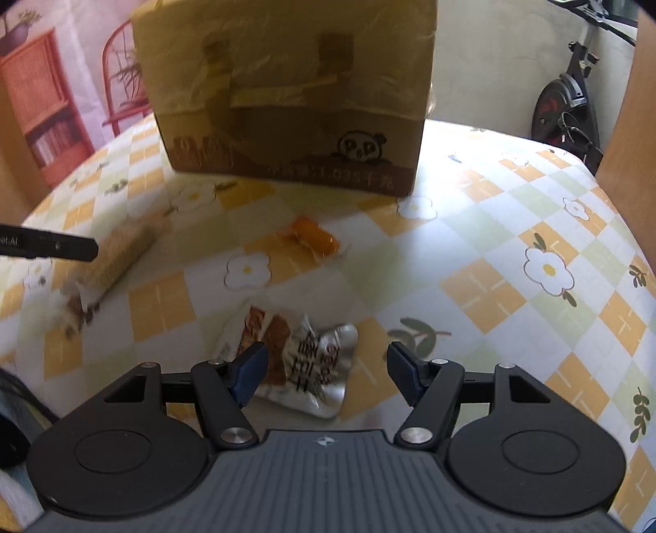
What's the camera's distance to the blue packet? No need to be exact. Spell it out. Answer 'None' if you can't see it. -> None
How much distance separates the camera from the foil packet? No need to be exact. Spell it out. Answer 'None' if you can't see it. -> One hundred seventy-eight millimetres.
